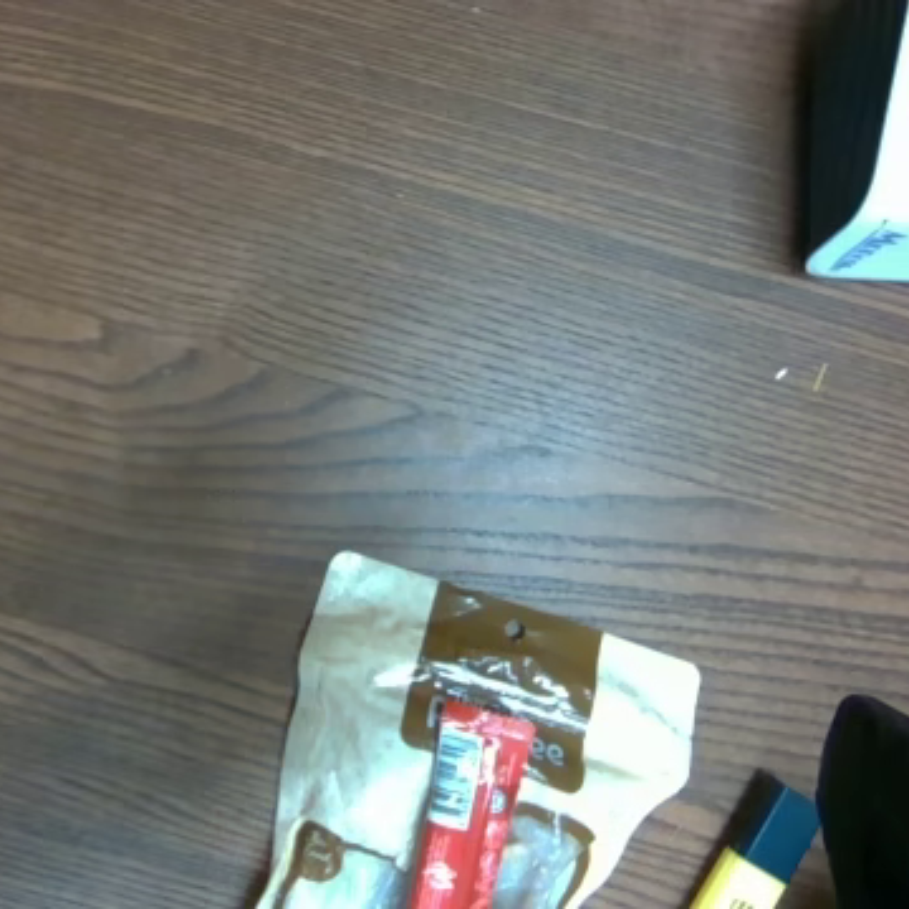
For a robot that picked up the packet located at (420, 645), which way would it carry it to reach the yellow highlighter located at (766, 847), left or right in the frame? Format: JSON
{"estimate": "right"}
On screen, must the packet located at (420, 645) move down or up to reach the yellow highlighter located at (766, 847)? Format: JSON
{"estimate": "down"}
